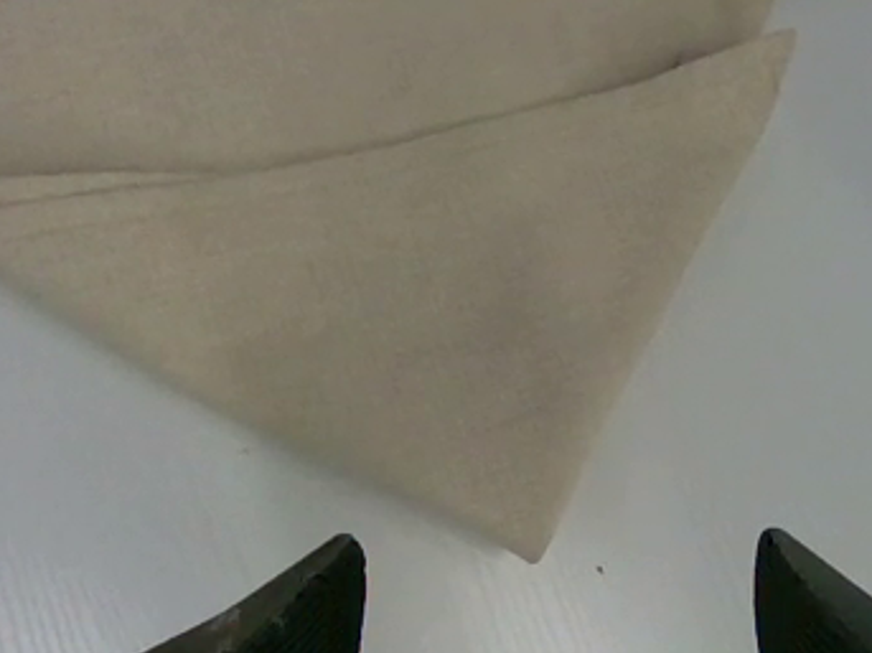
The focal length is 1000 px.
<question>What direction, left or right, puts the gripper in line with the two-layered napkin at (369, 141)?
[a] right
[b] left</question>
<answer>[b]</answer>
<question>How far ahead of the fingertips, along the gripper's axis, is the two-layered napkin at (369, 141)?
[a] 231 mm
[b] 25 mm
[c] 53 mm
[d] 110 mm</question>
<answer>[a]</answer>
